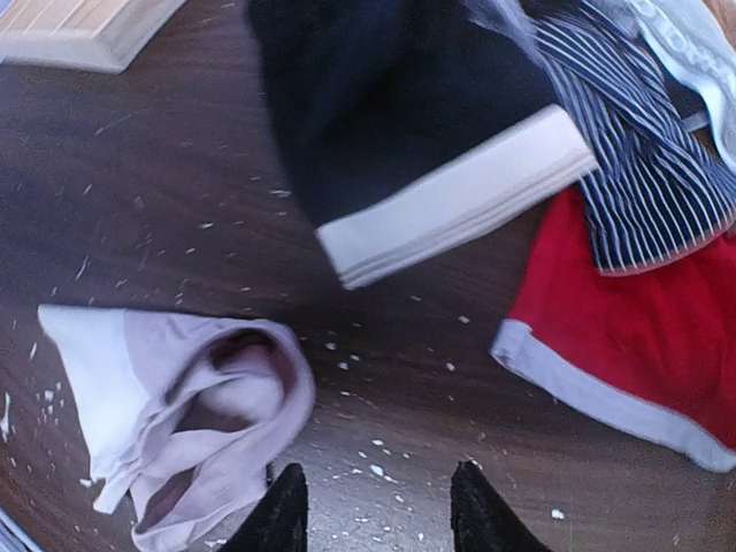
Next: the spot at (238, 124) or the spot at (374, 401), which is closer to the camera?
1) the spot at (238, 124) 2) the spot at (374, 401)
2) the spot at (374, 401)
What is the true 3D distance from the spot at (671, 217) to the spot at (524, 125)?
1) 5.0 cm 2) 10.0 cm
2) 10.0 cm
Find the real distance, not the image one, between the spot at (238, 124) and the spot at (270, 179).
1) 3.0 cm 2) 5.4 cm
2) 5.4 cm
